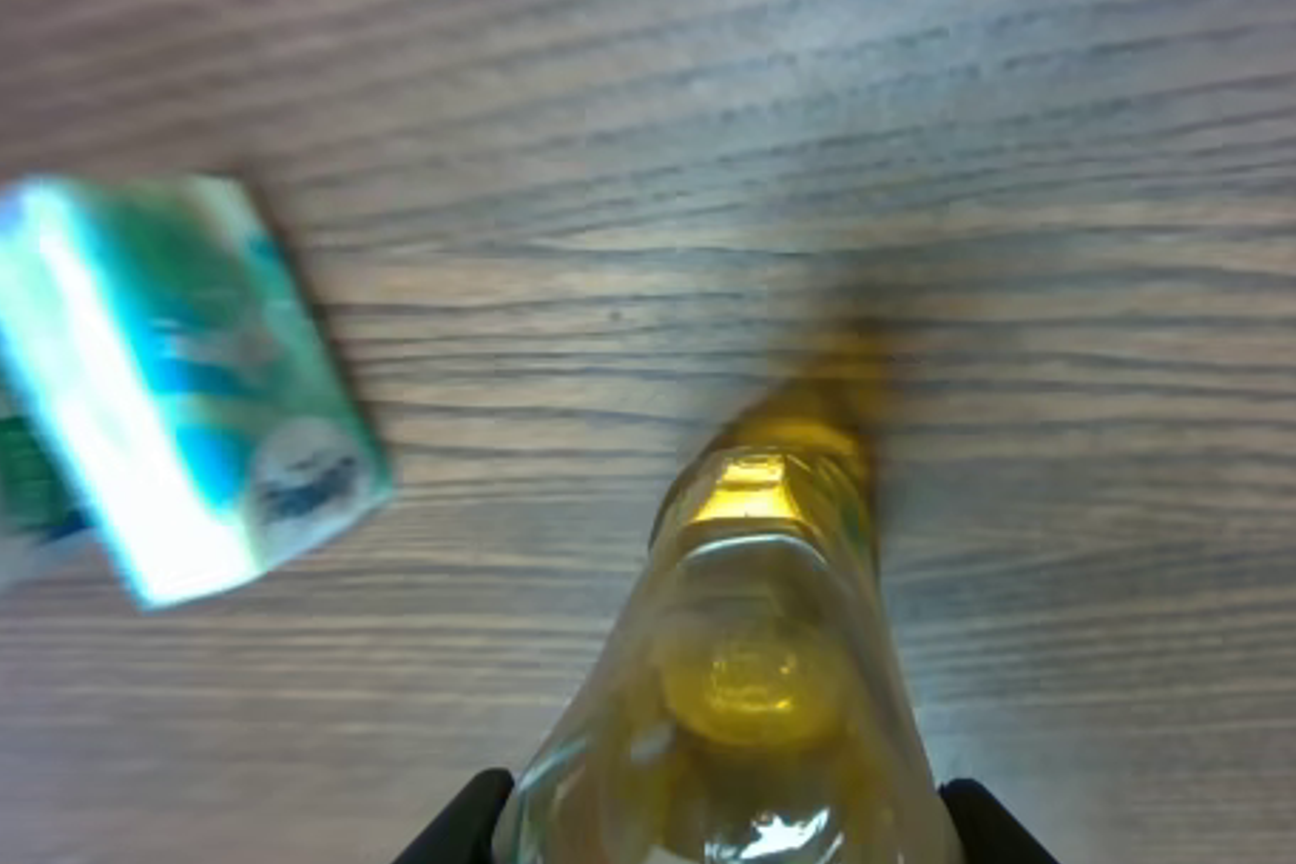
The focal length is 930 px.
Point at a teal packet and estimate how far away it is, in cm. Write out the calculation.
Position in the image: (126, 279)
Opposite edges: (69, 179), (277, 564)
Size in the image = √((277 − 69)² + (564 − 179)²) = 438 px
Real size ≈ 7.3 cm
Distance = focal length × real size / size in the image = 930 × 7.3 / 438 = 15.5 cm
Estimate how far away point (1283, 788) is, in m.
0.210
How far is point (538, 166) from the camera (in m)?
0.187
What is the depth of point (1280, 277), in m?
0.177
